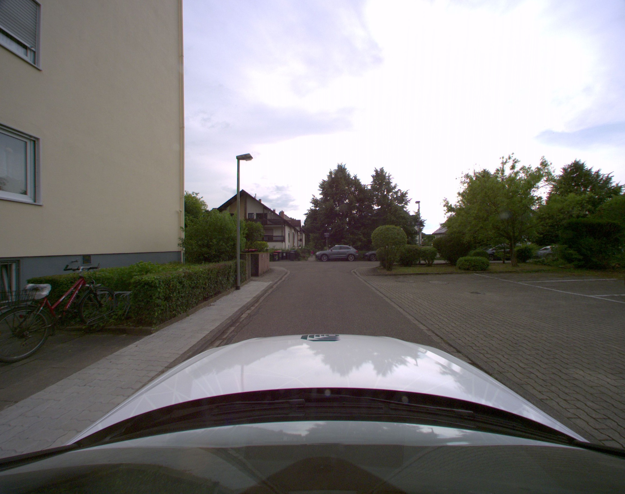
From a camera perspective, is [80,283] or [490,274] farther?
[490,274]

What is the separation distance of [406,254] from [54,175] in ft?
50.9

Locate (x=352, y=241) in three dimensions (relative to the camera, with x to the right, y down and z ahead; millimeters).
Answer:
(4018, -516, 26594)

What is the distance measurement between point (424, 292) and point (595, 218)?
46.6ft

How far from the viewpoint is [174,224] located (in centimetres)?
942

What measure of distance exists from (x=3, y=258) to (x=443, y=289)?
1119 centimetres

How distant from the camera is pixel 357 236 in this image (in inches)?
1042

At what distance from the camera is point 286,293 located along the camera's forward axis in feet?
25.2

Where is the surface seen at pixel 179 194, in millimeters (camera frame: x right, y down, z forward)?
(-5731, -2129, 9776)

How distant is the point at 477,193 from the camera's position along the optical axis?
1259 centimetres

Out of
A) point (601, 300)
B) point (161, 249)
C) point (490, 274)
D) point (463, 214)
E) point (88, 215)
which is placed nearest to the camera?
point (88, 215)

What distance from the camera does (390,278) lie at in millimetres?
11176

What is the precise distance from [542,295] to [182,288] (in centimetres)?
1002

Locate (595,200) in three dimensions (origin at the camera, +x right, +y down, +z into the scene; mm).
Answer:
(28975, -4676, 24304)

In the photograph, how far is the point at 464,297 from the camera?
714 centimetres

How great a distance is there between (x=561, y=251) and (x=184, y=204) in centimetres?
1918

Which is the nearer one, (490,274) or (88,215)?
(88,215)

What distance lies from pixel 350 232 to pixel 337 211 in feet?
11.1

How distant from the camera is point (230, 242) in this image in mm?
8495

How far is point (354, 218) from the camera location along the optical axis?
2647 cm

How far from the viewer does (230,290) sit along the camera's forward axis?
295 inches

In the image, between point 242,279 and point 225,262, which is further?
point 242,279

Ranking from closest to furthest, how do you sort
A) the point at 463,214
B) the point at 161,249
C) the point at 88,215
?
the point at 88,215
the point at 161,249
the point at 463,214
